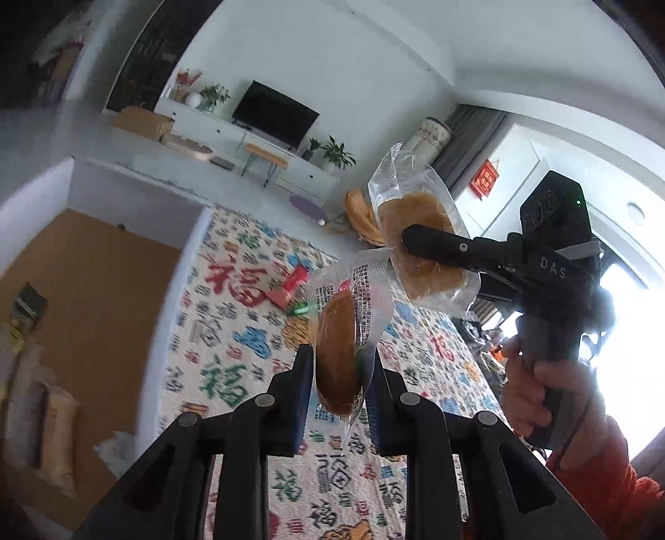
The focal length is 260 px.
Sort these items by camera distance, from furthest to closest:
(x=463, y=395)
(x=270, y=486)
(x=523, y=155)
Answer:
(x=523, y=155), (x=463, y=395), (x=270, y=486)

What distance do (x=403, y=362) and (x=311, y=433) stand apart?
32.2cm

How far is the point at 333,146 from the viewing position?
262.8cm

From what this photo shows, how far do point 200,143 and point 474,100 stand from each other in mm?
3196

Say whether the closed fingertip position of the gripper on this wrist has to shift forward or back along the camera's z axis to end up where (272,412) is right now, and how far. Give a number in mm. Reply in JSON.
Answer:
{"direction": "back", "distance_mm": 60}

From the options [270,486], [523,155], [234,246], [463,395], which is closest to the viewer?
[270,486]

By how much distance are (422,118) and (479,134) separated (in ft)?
2.58

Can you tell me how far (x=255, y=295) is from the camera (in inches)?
17.35

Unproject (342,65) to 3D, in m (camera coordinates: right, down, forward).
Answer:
(0.071, -2.466, 2.069)

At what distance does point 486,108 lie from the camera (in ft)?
6.96

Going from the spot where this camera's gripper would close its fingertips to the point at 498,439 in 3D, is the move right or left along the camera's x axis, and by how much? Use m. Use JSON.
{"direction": "right", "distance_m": 0.047}

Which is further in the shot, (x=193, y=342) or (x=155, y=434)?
(x=193, y=342)

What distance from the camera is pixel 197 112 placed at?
1943 mm

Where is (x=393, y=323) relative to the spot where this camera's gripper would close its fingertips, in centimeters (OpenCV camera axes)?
(15.6, 6.6, 54.8)

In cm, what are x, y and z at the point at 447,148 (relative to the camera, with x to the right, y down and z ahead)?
(132.7, -164.6, 252.5)

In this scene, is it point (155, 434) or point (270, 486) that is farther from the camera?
point (270, 486)

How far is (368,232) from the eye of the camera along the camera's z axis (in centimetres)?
208.5

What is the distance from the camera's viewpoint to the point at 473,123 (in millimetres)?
2266

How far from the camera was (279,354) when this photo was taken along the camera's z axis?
1.235 ft

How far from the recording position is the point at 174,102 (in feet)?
5.87

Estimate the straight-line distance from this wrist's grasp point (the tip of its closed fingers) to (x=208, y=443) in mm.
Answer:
81

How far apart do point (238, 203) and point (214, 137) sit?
1.09 meters

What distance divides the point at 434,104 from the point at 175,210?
3.40m

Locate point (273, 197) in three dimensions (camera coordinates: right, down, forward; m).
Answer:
(-0.611, -0.867, 2.347)

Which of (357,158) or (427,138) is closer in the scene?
(427,138)

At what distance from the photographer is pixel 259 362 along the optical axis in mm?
343

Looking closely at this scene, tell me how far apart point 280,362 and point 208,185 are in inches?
77.30
